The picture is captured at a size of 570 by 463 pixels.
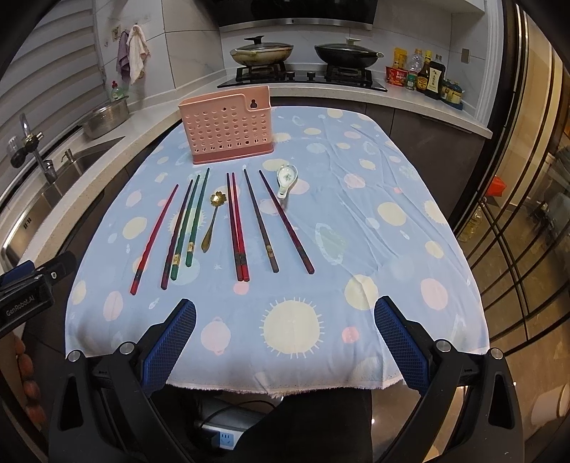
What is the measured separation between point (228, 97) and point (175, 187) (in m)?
0.21

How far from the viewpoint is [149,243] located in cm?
30.8

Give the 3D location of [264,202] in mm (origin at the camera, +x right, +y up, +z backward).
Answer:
(-35, 61, -358)

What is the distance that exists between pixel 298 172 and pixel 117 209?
39.2 centimetres

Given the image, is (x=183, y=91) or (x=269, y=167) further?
(x=183, y=91)

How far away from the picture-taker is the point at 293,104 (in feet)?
2.52

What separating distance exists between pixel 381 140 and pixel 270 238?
1.436 feet

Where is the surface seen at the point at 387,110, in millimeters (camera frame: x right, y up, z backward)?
(404, 517, -709)

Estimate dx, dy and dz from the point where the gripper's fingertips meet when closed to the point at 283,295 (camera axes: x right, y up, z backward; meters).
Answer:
(-0.004, -0.029, -0.124)

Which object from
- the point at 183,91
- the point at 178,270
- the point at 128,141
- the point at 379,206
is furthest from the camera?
the point at 183,91

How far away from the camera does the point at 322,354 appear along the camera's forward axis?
8.15 inches

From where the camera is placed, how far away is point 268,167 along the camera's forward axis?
0.43 metres

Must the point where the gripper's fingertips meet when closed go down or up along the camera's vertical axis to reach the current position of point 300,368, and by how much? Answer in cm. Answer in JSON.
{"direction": "down", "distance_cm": 9.7}

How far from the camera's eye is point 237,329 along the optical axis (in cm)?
22.5

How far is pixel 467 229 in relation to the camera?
3.478 feet

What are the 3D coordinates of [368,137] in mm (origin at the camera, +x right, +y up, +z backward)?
(222, 275, -523)

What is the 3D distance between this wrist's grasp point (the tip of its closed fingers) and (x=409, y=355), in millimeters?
77

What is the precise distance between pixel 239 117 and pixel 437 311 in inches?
18.54

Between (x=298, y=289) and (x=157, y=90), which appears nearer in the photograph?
(x=298, y=289)

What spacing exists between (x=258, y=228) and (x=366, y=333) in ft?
0.67

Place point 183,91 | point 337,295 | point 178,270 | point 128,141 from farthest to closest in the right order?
1. point 183,91
2. point 128,141
3. point 178,270
4. point 337,295

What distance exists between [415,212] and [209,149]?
43.0 centimetres

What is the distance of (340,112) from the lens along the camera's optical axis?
0.61m

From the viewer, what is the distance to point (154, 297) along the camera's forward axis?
249 millimetres

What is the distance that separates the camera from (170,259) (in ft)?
0.94

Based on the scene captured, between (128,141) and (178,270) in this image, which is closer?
(178,270)

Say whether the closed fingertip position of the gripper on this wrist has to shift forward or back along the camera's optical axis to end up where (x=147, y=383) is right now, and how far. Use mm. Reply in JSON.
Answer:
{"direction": "back", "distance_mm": 74}
